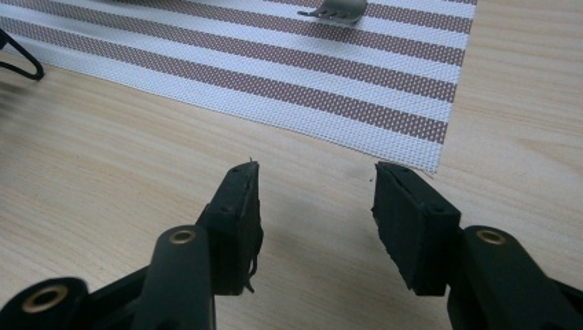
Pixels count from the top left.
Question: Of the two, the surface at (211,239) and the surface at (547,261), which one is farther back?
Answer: The surface at (547,261) is the more distant one.

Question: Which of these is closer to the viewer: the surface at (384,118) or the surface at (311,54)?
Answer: It's the surface at (384,118).

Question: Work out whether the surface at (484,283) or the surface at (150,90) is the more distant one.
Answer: The surface at (150,90) is further away.

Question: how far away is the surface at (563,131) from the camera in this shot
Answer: About 124 millimeters from the camera.

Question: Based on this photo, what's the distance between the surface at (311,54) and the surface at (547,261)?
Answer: roughly 133 millimeters

